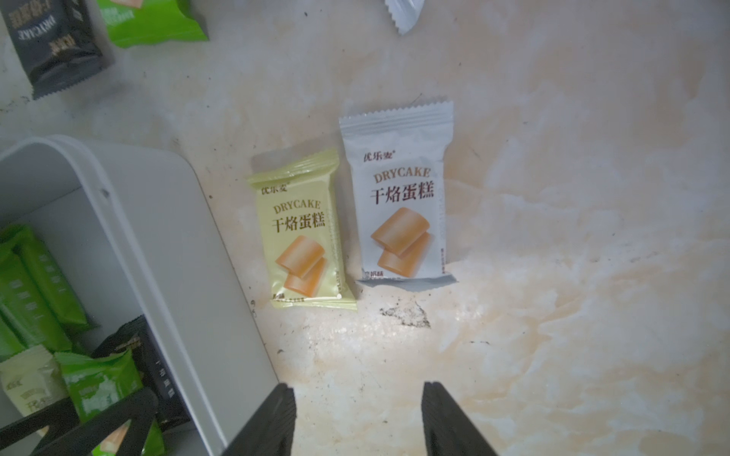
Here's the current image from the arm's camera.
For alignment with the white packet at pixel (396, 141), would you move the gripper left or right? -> Right.
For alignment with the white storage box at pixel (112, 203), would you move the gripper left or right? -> Left.
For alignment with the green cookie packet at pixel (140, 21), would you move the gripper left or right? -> Left.
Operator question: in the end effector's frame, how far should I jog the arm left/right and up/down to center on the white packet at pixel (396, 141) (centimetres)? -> Right by 1.7 centimetres / up by 7.1 centimetres.
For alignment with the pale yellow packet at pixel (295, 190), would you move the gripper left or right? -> Left.
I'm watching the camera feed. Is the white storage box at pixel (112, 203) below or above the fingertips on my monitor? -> Above.
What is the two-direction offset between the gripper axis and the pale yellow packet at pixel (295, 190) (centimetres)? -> Left by 3.6 centimetres / up by 4.8 centimetres.
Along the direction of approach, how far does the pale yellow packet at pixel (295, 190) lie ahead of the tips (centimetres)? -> Approximately 6.9 centimetres.
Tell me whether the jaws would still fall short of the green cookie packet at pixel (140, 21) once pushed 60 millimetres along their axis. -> Yes.
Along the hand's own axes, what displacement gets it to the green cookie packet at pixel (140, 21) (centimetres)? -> Left by 11.4 centimetres / up by 12.2 centimetres / forward by 10.1 centimetres.
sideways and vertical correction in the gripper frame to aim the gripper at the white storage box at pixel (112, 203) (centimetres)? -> Left by 11.0 centimetres / up by 5.0 centimetres.
